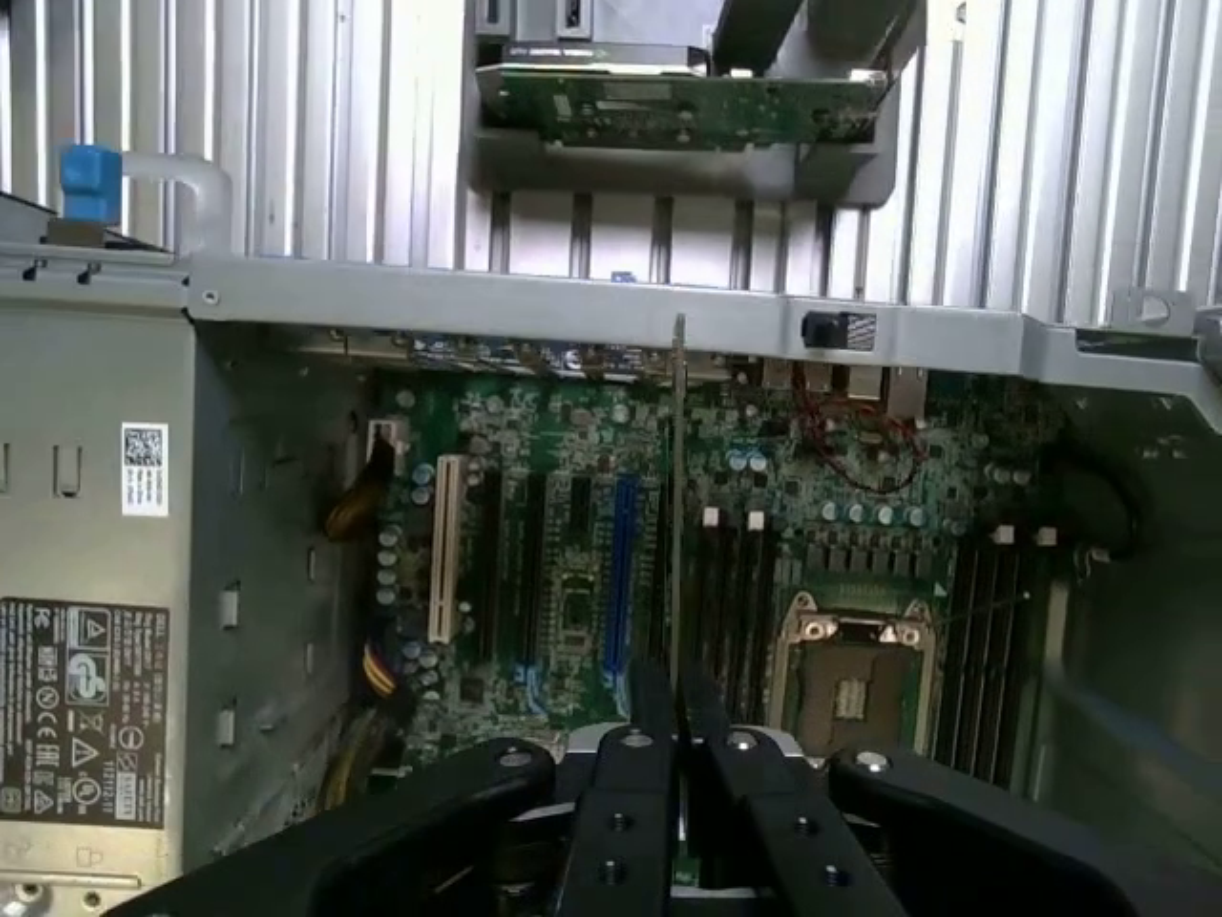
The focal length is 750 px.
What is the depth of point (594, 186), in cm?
36.1
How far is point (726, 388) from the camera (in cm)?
35.1
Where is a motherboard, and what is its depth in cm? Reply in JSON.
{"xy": [527, 568], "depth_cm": 35.5}
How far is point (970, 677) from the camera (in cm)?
36.3
